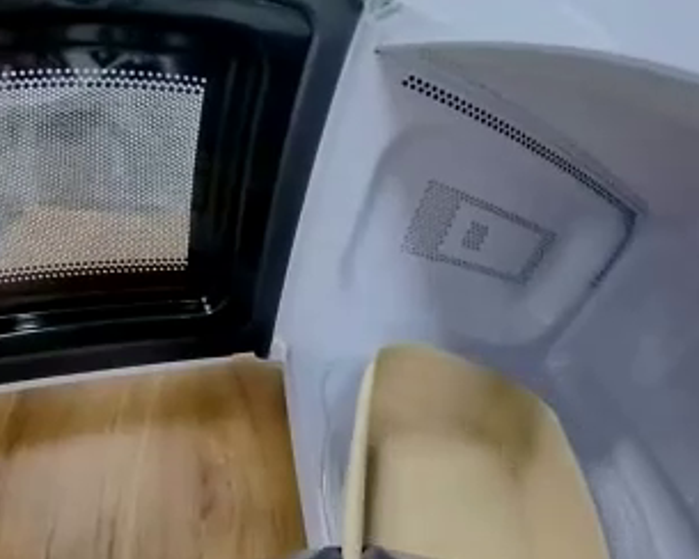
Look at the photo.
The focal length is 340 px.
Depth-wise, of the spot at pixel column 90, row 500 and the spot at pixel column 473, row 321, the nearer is the spot at pixel column 90, row 500.
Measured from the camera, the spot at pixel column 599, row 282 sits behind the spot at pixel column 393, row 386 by 5.2 inches.
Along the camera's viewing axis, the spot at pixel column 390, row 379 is 5.9 inches out.
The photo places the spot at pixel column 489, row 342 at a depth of 11.0 inches.
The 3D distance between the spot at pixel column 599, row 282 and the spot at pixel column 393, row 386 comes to 9.9 inches.
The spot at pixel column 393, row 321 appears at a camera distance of 9.6 inches.
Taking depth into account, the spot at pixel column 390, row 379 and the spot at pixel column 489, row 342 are 6.5 inches apart.
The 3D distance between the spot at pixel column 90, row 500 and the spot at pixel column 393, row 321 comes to 8.7 inches.
